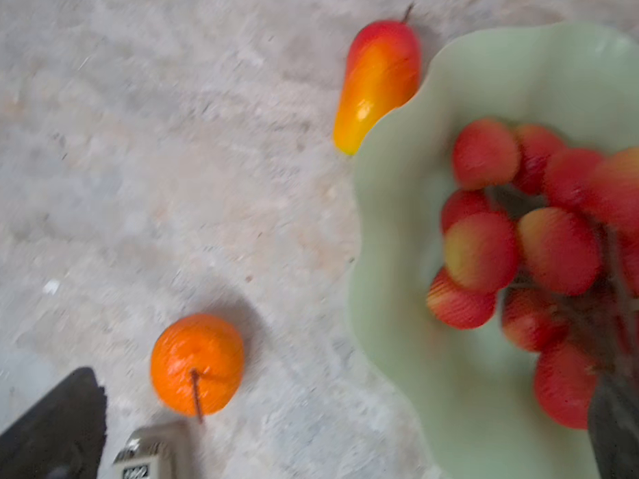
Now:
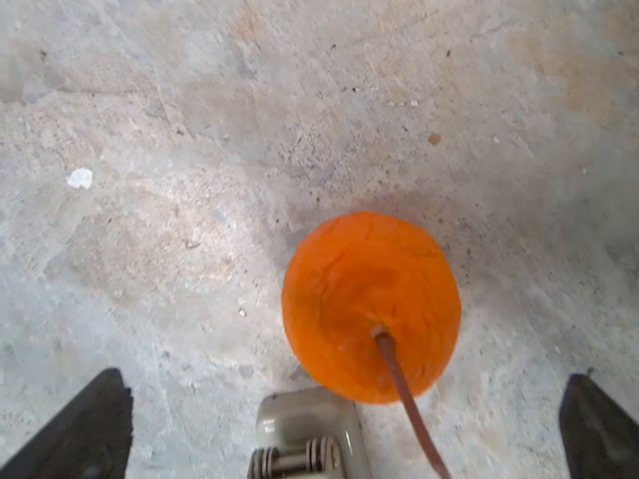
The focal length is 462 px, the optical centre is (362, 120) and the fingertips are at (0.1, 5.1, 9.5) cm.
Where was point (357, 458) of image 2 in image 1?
[183, 466]
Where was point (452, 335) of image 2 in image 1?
[234, 380]
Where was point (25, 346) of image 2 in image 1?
out of view
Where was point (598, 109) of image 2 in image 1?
[330, 269]
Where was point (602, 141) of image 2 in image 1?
[332, 285]
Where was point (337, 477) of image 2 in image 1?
[167, 464]
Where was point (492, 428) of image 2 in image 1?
[265, 453]
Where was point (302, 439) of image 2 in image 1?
[150, 444]
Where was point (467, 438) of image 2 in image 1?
[251, 459]
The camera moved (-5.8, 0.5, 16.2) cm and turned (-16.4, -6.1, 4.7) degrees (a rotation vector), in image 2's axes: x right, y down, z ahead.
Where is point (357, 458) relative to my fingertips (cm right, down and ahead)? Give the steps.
In image 1: (183, 466)
Lens distortion: small
Without the rotation = (183, 466) rotated by (16.4, 6.1, -4.7) degrees = (278, 294)
Disparity in y = 294 - 458 = -164 px
Pixels from centre = 294 - 120 = 174 px
Depth = (focal length * move down - pixels from centre * move ahead) / disparity = (462 * 0.5 - 174 * 16.2) / (-164) = (231 - 2818.8) / (-164) = -2587.8 / (-164) = 15.8 cm
Right of the camera ~ -0.1 cm
Down from the camera ~ 10.8 cm
Offset = (right, down, depth) - fingertips = (-0.1, 10.8, 15.8) - (0.1, 5.1, 9.5) = (-0.2, 5.7, 6.3) cm
Between the fingers? no
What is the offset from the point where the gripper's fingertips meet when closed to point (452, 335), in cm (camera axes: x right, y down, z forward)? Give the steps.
In image 1: (234, 380)
Lens distortion: small
Without the rotation = (234, 380) rotated by (16.4, 6.1, -4.7) degrees = (310, 229)
Disparity in x = 310 - 452 = -142 px
Pixels from centre = 310 - 362 = -52 px
Depth = (focal length * move right - pixels from centre * move ahead) / disparity = (462 * (-5.8) - (-52) * 16.2) / (-142) = (-2679.6 - (-842.4)) / (-142) = -1837.2 / (-142) = 12.9 cm
Right of the camera ~ 2.5 cm
Down from the camera ~ 5.6 cm
Offset = (right, down, depth) - fingertips = (2.5, 5.6, 12.9) - (0.1, 5.1, 9.5) = (2.4, 0.5, 3.4) cm
Between the fingers? no
